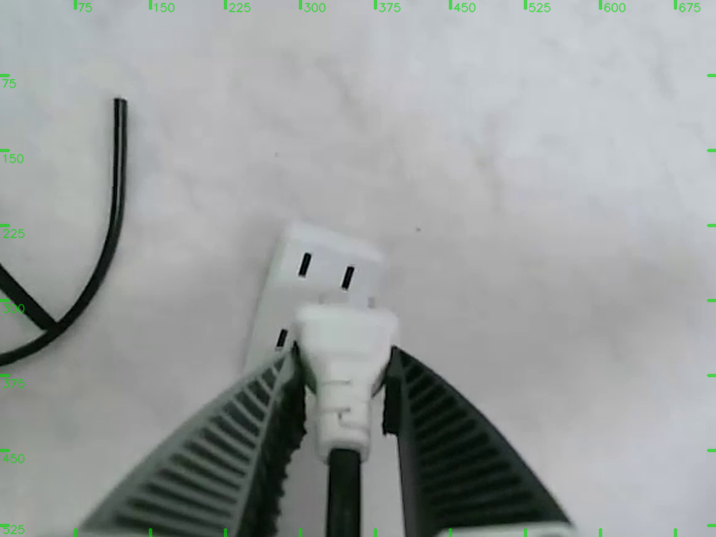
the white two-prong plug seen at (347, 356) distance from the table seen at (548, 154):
4 inches
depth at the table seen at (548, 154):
7 inches
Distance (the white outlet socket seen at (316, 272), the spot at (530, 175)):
3 inches
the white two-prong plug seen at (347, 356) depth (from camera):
5 inches
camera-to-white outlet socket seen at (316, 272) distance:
6 inches
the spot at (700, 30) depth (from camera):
7 inches
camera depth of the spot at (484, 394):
7 inches
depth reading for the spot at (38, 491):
7 inches
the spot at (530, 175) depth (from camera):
7 inches
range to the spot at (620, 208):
7 inches
